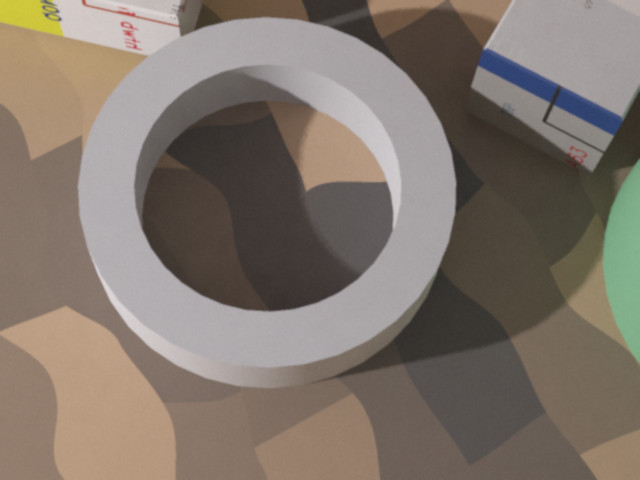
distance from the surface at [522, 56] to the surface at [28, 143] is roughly 15.1 cm
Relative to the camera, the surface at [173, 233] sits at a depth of 38.8 cm.
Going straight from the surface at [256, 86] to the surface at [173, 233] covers 5.1 cm.
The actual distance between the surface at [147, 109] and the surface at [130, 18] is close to 3.1 cm.
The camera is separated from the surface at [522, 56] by 36.7 cm.
